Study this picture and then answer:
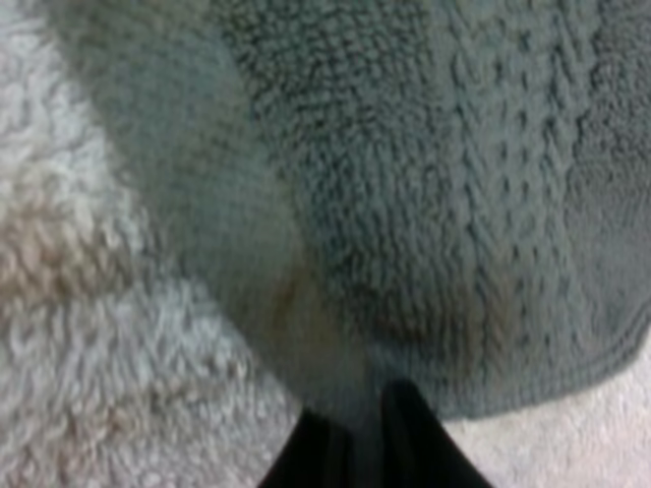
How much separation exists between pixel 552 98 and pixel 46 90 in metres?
0.077

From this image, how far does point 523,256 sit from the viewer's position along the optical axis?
0.117m

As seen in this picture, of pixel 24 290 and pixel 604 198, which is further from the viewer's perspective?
pixel 604 198

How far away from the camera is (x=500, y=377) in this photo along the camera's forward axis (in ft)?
0.433

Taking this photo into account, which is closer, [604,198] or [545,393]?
[604,198]

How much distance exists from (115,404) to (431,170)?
60 mm

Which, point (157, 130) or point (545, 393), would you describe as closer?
point (157, 130)

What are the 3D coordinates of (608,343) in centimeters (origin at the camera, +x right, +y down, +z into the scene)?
(6.2, 2.0, 14.4)

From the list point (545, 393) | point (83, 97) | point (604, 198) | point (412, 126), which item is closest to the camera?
point (83, 97)

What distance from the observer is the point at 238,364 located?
98mm

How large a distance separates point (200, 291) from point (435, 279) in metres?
0.042

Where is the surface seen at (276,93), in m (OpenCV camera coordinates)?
(-0.009, -0.022, 0.086)

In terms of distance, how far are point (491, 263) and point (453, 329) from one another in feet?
0.049

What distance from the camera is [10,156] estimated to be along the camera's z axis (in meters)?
0.073

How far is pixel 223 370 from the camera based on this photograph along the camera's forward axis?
9.7 cm

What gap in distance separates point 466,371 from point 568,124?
0.052m

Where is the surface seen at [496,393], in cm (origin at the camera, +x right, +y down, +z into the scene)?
(3.4, 3.0, 13.4)

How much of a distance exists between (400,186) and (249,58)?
0.103 ft

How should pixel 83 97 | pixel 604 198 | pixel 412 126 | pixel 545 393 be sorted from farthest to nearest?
1. pixel 545 393
2. pixel 604 198
3. pixel 412 126
4. pixel 83 97

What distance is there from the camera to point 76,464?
0.306 feet

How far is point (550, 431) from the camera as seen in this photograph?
0.501 feet

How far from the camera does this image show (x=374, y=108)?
0.092m

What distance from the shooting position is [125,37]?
0.072m
